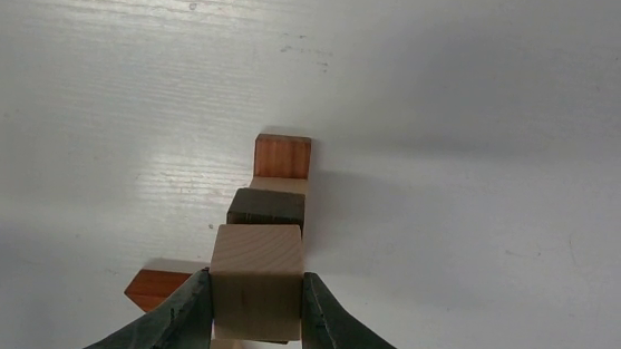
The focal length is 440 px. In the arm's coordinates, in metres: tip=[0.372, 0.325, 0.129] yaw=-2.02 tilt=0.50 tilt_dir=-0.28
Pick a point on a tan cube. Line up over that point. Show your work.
Tan cube: pixel (258, 259)
Where the gripper would land: (257, 282)
Gap right in the image ≈ 0.001 m
Gap up in the image ≈ 0.009 m
Image right, in the arm's axes = (cos(yaw), sin(yaw)) = (cos(-2.02), sin(-2.02)) = (-0.434, -0.901)
Image up, in the arm's axes = (-sin(yaw), cos(yaw)) = (0.901, -0.434)
Move = gap right × image right + gap up × image up = 0.001 × (-0.434, -0.901) + 0.009 × (0.901, -0.434) = (0.008, -0.005) m
Goal = tip + move = (0.372, 0.325) + (0.008, -0.005) = (0.380, 0.320) m
Distance to move = √(0.008² + (-0.005)²) = 0.009 m
Lined up already (within 0.02 m)? 0.009 < 0.02, so yes
